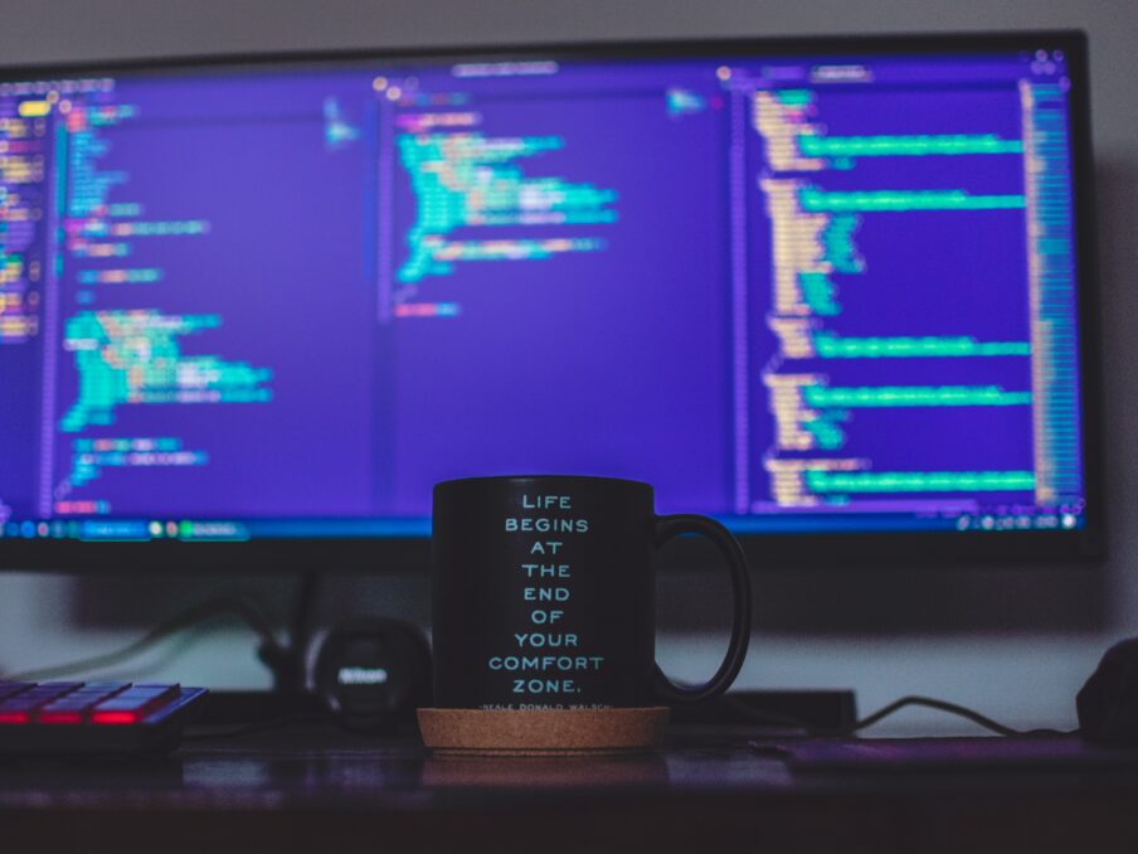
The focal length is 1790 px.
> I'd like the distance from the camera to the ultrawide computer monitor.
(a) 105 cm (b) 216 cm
a
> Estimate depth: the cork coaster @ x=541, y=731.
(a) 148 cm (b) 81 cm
b
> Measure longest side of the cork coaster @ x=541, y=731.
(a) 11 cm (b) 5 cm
a
